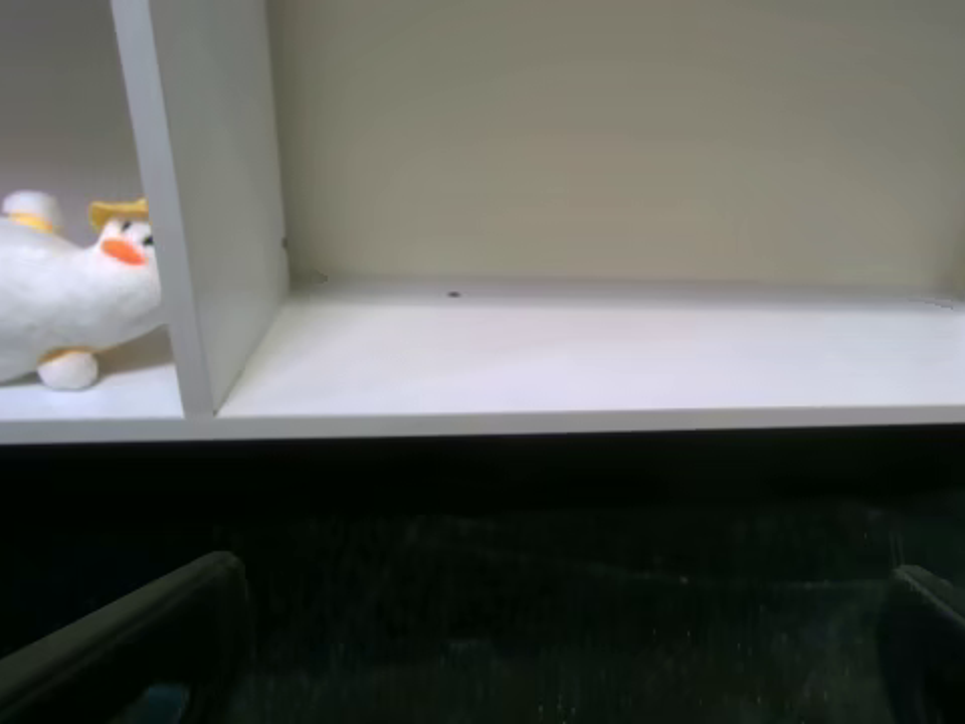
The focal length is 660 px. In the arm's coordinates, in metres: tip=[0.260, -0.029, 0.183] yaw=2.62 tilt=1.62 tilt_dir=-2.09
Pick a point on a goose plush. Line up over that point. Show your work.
Goose plush: pixel (25, 302)
Spot straight below the gripper: below the picture
Offset right in the picture ≈ -0.233 m
Offset up in the picture ≈ 0.183 m
Picture right, in the arm's axes = (cos(yaw), sin(yaw)) = (cos(2.62), sin(2.62)) = (-0.867, 0.498)
Picture up, in the arm's axes = (-sin(yaw), cos(yaw)) = (-0.498, -0.867)
Move = offset right × picture right + offset up × picture up = -0.233 × (-0.867, 0.498) + 0.183 × (-0.498, -0.867) = (0.111, -0.275) m
New position = tip + move = (0.260, -0.029) + (0.111, -0.275) = (0.371, -0.304) m
Length of the move = √(0.111² + (-0.275)²) = 0.297 m
Lined up to begin with (within 0.02 m)? 0.297 ≥ 0.02, so no
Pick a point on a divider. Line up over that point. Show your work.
Divider: pixel (196, 202)
Spot straight below the gripper: below the picture
Offset right in the picture ≈ -0.158 m
Offset up in the picture ≈ 0.196 m
Picture right, in the arm's axes = (cos(yaw), sin(yaw)) = (cos(2.62), sin(2.62)) = (-0.867, 0.498)
Picture up, in the arm's axes = (-sin(yaw), cos(yaw)) = (-0.498, -0.867)
Move = offset right × picture right + offset up × picture up = -0.158 × (-0.867, 0.498) + 0.196 × (-0.498, -0.867) = (0.039, -0.249) m
New position = tip + move = (0.260, -0.029) + (0.039, -0.249) = (0.299, -0.278) m
Length of the move = √(0.039² + (-0.249)²) = 0.252 m
Lined up to begin with (within 0.02 m)? 0.252 ≥ 0.02, so no
